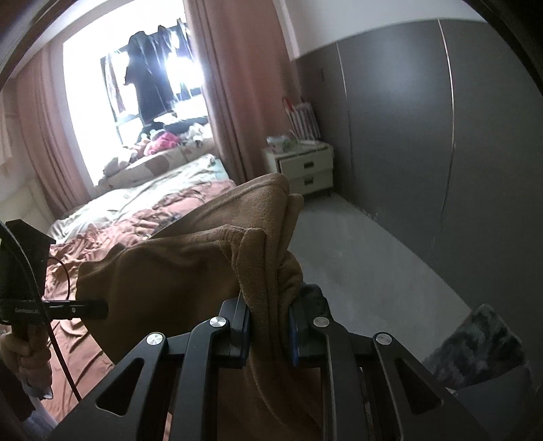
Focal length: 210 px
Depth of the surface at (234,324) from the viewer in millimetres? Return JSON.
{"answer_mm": 83}
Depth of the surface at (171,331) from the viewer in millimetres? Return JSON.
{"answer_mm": 140}
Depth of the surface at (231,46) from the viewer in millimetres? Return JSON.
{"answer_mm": 811}
